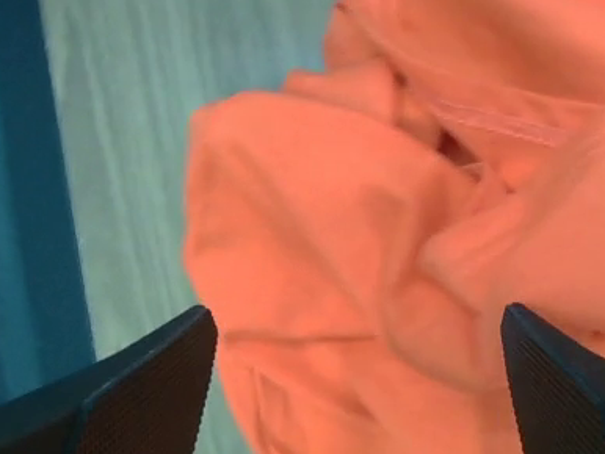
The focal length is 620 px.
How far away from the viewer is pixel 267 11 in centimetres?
30.4

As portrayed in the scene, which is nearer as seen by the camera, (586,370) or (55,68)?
(586,370)

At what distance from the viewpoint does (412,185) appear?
0.226m

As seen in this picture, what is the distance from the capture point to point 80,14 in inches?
13.74

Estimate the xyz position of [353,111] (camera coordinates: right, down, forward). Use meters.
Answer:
(0.020, -0.045, 0.241)

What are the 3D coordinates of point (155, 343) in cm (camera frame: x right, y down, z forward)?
(-2.8, 2.3, 12.3)

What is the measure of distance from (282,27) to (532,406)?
230 millimetres

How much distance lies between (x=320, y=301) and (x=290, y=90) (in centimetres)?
8.7

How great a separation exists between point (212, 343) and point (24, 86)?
0.884 feet

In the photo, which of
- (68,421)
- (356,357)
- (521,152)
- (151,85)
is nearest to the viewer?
(68,421)

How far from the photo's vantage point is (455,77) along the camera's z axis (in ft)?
0.769

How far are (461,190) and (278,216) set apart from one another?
0.243ft

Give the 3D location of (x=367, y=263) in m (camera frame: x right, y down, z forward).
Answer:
(0.025, 0.014, 0.233)

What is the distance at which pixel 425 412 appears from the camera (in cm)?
24.8

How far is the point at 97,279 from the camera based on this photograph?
34.3 cm

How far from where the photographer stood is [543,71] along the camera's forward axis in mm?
220

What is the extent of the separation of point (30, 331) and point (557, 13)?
313 mm

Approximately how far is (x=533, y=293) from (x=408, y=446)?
0.366 ft

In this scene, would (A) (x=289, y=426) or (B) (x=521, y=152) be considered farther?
(A) (x=289, y=426)

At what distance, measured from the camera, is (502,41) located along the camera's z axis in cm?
22.8

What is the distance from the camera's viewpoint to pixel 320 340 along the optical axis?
10.22 inches

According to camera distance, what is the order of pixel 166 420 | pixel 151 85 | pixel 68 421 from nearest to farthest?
1. pixel 68 421
2. pixel 166 420
3. pixel 151 85

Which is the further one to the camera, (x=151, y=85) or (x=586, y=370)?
(x=151, y=85)
